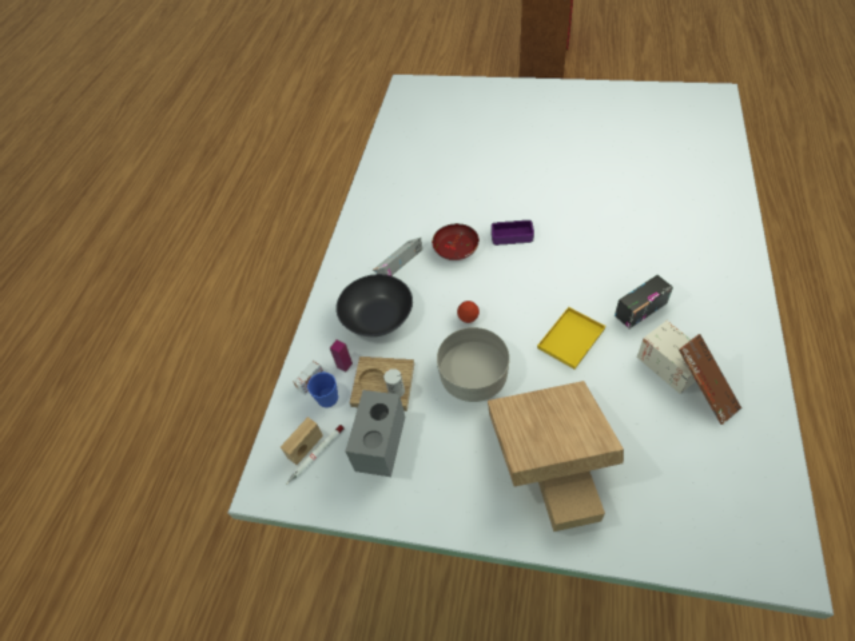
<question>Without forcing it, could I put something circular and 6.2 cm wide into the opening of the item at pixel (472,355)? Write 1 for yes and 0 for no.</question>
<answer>1</answer>
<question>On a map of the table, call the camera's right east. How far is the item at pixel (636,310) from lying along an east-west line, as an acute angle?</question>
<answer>34 degrees</answer>
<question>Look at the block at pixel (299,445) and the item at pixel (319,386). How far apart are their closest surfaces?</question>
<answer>3.5 cm</answer>
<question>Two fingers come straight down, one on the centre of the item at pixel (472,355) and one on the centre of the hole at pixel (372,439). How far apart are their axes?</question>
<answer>21.4 cm</answer>
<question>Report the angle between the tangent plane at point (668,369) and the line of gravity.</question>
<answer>1 degree</answer>
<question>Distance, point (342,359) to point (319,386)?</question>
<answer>5.8 cm</answer>
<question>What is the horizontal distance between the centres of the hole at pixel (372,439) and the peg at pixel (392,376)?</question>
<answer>11.5 cm</answer>
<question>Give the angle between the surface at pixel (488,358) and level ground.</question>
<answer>0 degrees</answer>
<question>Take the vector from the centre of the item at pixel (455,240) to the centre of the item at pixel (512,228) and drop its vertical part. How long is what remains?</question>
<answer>11.4 cm</answer>
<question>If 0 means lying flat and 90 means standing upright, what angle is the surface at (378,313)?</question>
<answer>0 degrees</answer>
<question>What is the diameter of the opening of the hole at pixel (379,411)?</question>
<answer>2.9 cm</answer>
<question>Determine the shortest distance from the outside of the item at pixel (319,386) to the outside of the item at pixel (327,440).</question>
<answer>3.9 cm</answer>
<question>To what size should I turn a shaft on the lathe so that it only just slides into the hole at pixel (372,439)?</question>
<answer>2.9 cm</answer>
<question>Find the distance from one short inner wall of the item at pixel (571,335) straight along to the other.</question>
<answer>9.7 cm</answer>
